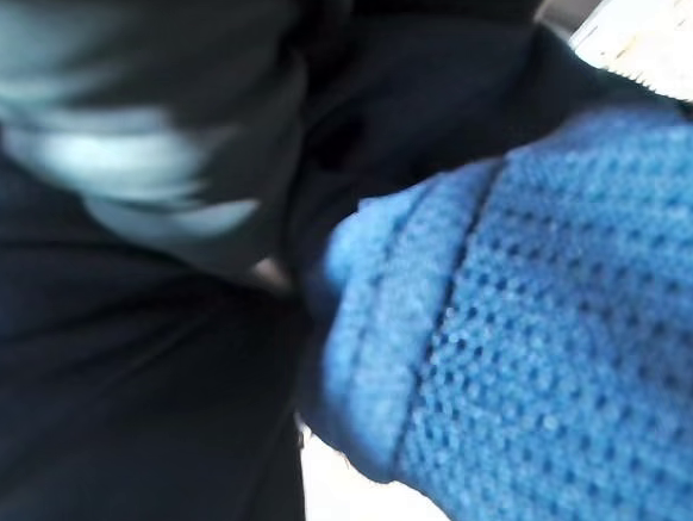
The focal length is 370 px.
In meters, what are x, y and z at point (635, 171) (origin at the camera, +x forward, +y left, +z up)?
(0.065, -0.048, 0.015)

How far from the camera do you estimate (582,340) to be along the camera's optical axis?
0.067m

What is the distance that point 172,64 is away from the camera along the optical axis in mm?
75

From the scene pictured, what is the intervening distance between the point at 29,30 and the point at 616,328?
0.359ft

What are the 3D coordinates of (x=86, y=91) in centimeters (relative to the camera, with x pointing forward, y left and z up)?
(7.2, 5.0, 3.3)

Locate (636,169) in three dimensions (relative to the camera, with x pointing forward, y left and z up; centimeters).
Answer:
(6.5, -4.8, 1.5)

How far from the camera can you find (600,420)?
0.206 ft

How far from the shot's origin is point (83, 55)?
6.7 cm

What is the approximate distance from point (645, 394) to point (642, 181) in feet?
0.112

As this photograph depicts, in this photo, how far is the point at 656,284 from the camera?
63mm

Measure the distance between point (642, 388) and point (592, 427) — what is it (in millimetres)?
11

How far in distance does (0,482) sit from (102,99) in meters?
0.084

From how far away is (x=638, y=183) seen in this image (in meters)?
0.065

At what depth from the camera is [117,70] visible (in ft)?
0.233

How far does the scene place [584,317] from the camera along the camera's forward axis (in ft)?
0.220

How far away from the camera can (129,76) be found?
73mm
